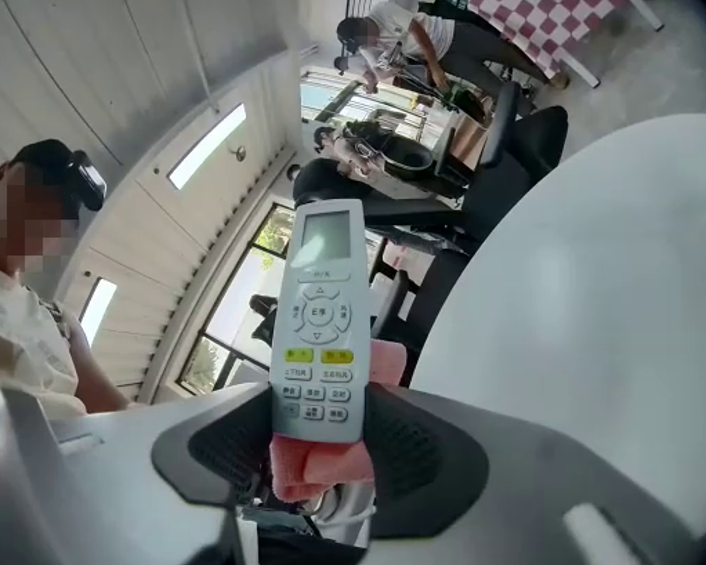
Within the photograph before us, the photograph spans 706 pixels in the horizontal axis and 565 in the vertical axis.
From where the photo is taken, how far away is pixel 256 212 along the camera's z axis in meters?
3.258

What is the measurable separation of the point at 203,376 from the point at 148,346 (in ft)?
3.344

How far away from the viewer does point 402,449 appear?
0.224 ft

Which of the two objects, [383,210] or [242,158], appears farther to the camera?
[242,158]

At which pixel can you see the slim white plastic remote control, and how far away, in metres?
(321,336), 0.099 metres

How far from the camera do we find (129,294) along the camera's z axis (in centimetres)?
149.8

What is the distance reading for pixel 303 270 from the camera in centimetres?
10.8

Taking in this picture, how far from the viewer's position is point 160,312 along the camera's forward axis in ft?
6.931

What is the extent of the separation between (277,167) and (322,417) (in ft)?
13.995

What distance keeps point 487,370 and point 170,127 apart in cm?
243.4

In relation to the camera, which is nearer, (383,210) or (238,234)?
(383,210)

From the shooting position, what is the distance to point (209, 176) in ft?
6.947

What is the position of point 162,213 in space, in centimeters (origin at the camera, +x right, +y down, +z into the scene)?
(-202.3, -76.5, 162.7)

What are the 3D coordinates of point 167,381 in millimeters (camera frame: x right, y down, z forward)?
(-2753, 1547, 2237)

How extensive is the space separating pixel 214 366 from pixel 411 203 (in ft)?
11.562

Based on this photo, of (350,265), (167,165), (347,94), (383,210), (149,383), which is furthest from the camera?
(347,94)

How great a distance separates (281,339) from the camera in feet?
0.322

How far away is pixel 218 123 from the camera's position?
149.3 cm
